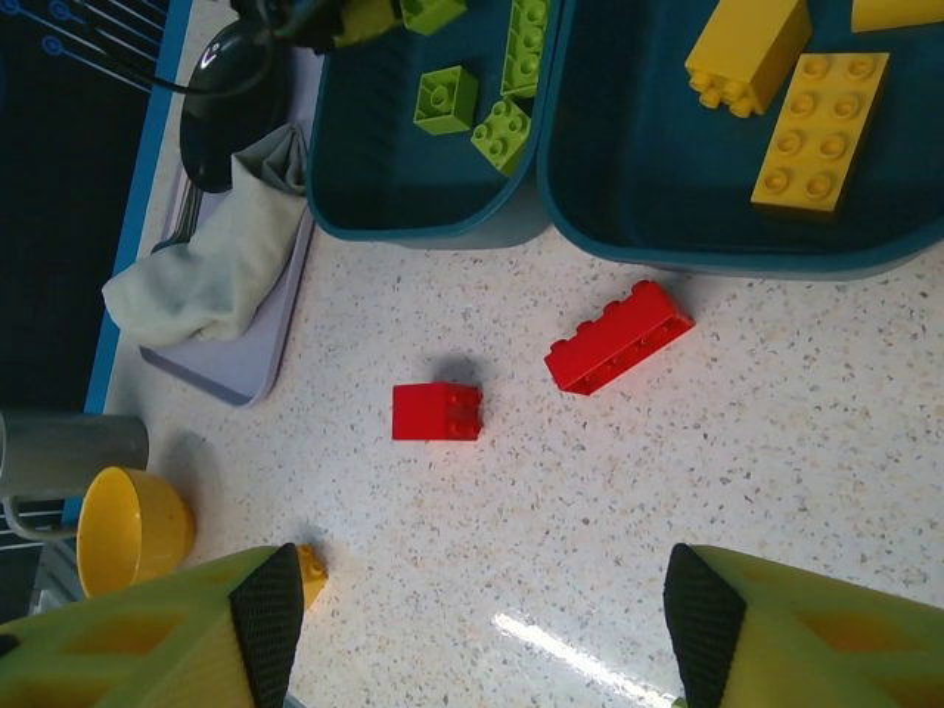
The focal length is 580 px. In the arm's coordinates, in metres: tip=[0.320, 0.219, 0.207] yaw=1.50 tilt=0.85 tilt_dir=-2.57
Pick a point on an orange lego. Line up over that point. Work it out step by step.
Orange lego: pixel (834, 87)
Where the gripper would land: (735, 506)
Offset right in the picture ≈ 0.056 m
Offset up in the picture ≈ 0.165 m
Picture right, in the arm's axes = (cos(yaw), sin(yaw)) = (cos(1.50), sin(1.50)) = (0.071, 0.997)
Picture up, in the arm's axes = (-sin(yaw), cos(yaw)) = (-0.997, 0.071)
Move = offset right × picture right + offset up × picture up = 0.056 × (0.071, 0.997) + 0.165 × (-0.997, 0.071) = (-0.161, 0.068) m
Target = tip + move = (0.320, 0.219) + (-0.161, 0.068) = (0.159, 0.287) m
Distance to move = √((-0.161)² + 0.068²) = 0.175 m
Already lined up (within 0.02 m)? 0.175 ≥ 0.02, so no
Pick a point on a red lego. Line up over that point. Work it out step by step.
Red lego: pixel (637, 325)
Where the gripper would land: (735, 506)
Offset right in the picture ≈ -0.028 m
Offset up in the picture ≈ 0.079 m
Picture right, in the arm's axes = (cos(yaw), sin(yaw)) = (cos(1.50), sin(1.50)) = (0.071, 0.997)
Picture up, in the arm's axes = (-sin(yaw), cos(yaw)) = (-0.997, 0.071)
Move = offset right × picture right + offset up × picture up = -0.028 × (0.071, 0.997) + 0.079 × (-0.997, 0.071) = (-0.081, -0.022) m
Target = tip + move = (0.320, 0.219) + (-0.081, -0.022) = (0.239, 0.197) m
Distance to move = √((-0.081)² + (-0.022)²) = 0.084 m
Already lined up (within 0.02 m)? 0.084 ≥ 0.02, so no
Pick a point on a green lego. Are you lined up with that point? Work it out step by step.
Green lego: pixel (447, 95)
Where the gripper would land: (735, 506)
Offset right in the picture ≈ -0.135 m
Offset up in the picture ≈ 0.239 m
Picture right, in the arm's axes = (cos(yaw), sin(yaw)) = (cos(1.50), sin(1.50)) = (0.071, 0.997)
Picture up, in the arm's axes = (-sin(yaw), cos(yaw)) = (-0.997, 0.071)
Move = offset right × picture right + offset up × picture up = -0.135 × (0.071, 0.997) + 0.239 × (-0.997, 0.071) = (-0.248, -0.118) m
Target = tip + move = (0.320, 0.219) + (-0.248, -0.118) = (0.072, 0.101) m
Distance to move = √((-0.248)² + (-0.118)²) = 0.275 m
Lined up (within 0.02 m)? 0.275 ≥ 0.02, so no
